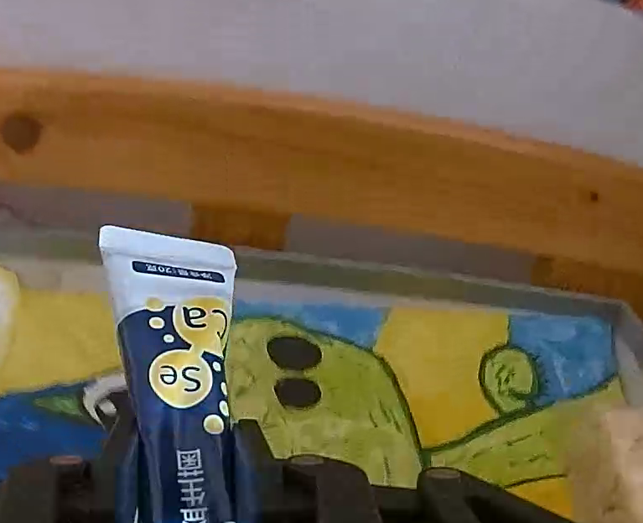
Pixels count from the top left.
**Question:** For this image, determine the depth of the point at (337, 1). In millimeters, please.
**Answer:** 319 millimeters.

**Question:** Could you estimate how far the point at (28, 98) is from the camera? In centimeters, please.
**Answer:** 25.7 centimeters.

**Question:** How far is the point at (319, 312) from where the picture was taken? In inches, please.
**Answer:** 11.9 inches.

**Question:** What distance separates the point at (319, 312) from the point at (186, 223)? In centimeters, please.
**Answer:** 7.7 centimeters.

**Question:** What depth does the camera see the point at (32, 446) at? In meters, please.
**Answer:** 0.215 meters.

